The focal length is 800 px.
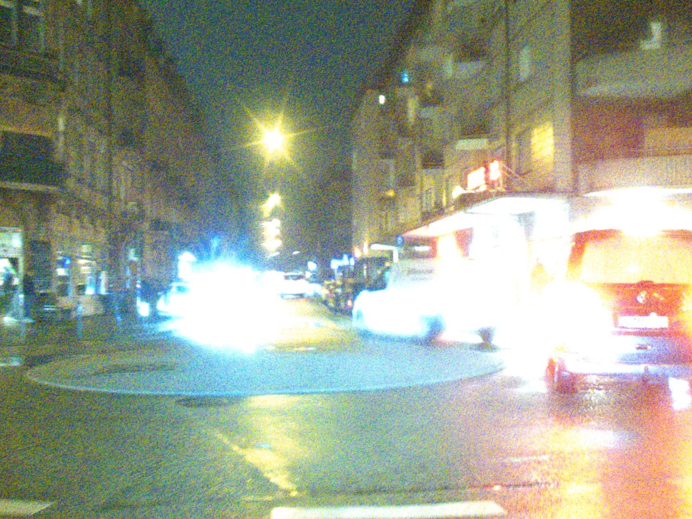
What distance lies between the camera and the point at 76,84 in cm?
3227

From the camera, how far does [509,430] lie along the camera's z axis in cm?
766

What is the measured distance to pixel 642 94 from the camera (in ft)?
74.4

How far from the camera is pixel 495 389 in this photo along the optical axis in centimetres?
1018

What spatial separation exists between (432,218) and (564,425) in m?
30.0

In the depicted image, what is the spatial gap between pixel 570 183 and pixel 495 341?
727 cm

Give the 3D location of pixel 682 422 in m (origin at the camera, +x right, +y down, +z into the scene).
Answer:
(3.39, 1.57, 7.98)

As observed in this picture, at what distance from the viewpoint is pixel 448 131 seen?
37.3 metres

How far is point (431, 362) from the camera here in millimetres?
12591

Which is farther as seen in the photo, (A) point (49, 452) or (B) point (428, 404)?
(B) point (428, 404)

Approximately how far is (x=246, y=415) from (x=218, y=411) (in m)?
0.51

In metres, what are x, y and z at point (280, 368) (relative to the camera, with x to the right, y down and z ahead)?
(-0.96, 1.54, 11.79)

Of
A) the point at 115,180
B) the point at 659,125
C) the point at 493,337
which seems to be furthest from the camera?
the point at 115,180

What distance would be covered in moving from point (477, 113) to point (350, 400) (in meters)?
24.1

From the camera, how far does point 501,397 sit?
948 cm

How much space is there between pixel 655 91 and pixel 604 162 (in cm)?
262

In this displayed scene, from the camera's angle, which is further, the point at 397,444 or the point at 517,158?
the point at 517,158

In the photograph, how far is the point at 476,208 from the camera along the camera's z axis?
86.5 ft

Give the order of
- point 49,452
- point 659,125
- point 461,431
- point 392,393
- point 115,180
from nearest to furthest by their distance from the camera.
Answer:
point 49,452 < point 461,431 < point 392,393 < point 659,125 < point 115,180

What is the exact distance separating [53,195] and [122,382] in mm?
18631

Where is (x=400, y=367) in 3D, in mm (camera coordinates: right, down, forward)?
(814, 1531, 11795)

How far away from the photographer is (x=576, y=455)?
22.2 ft

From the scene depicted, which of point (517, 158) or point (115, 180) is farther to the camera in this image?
point (115, 180)
